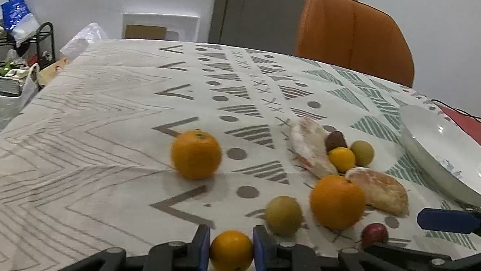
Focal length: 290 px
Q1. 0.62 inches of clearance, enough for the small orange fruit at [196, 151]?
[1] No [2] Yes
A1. [1] No

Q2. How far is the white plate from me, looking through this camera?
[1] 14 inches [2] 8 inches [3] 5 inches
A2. [1] 14 inches

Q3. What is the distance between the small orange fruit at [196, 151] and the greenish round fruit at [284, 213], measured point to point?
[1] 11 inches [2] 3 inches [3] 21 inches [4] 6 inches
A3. [2] 3 inches

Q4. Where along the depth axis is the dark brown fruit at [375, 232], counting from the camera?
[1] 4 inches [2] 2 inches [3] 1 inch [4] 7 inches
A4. [4] 7 inches

